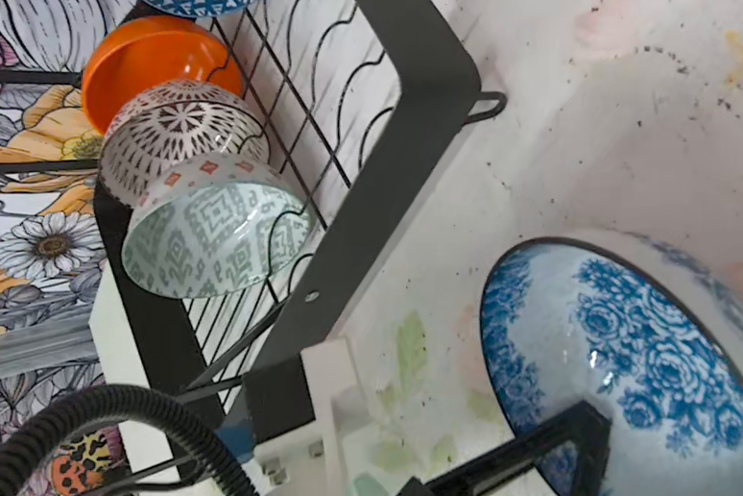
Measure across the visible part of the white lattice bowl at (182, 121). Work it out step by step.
Physical size ≈ 10.1 cm
Edge pixels: (101, 159), (251, 112)
Apparent size = √((251 - 101)² + (159 - 112)²) = 157 px
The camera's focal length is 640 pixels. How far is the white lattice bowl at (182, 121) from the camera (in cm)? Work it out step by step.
Depth = focal length × physical size / apparent size = 640 × 10.1 / 157 = 41.2 cm
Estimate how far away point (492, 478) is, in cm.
24.0
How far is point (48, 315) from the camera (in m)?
0.90
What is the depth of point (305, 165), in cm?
44.1
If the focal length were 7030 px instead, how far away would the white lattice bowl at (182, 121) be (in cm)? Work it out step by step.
Depth = focal length × physical size / apparent size = 7030 × 10.1 / 157 = 452.2 cm
